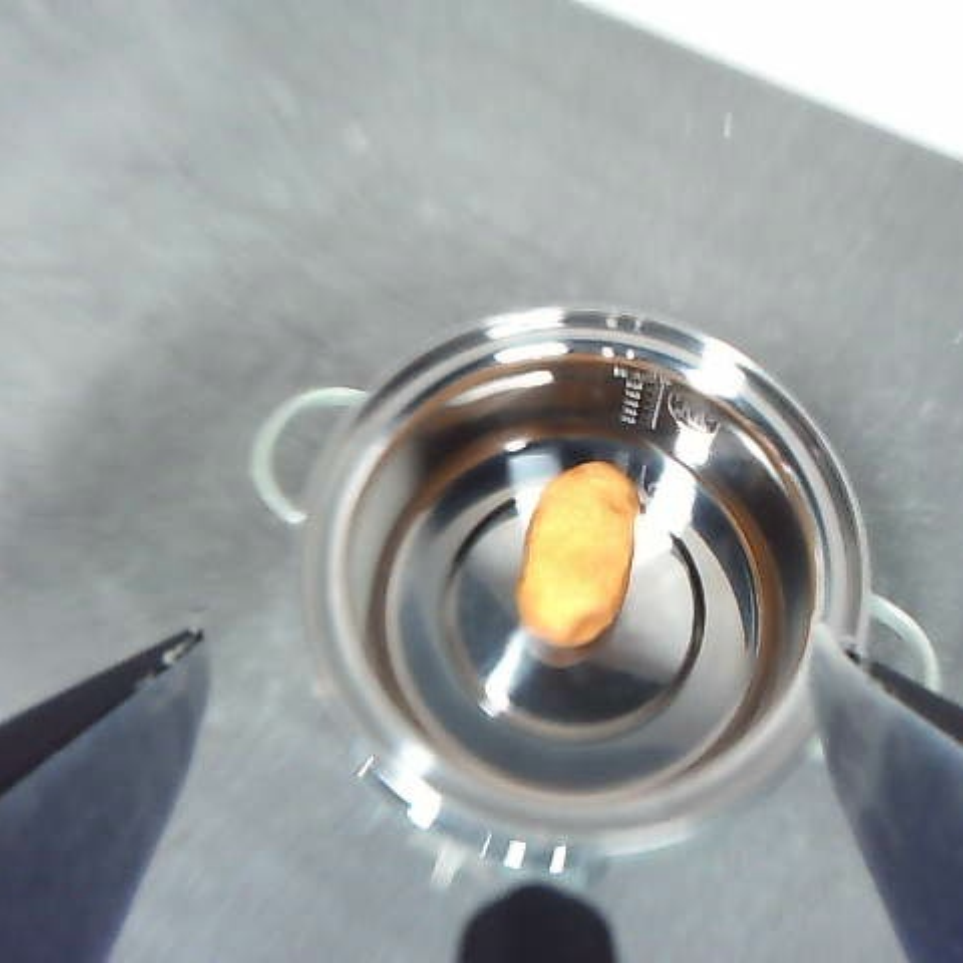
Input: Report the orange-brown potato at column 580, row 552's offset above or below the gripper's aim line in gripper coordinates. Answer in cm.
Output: 10.7 down
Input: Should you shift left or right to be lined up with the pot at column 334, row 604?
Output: left
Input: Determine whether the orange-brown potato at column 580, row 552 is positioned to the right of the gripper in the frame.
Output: yes
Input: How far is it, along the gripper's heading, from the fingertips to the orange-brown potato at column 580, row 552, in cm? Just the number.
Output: 25.4
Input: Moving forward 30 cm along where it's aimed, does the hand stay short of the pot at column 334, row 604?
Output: no
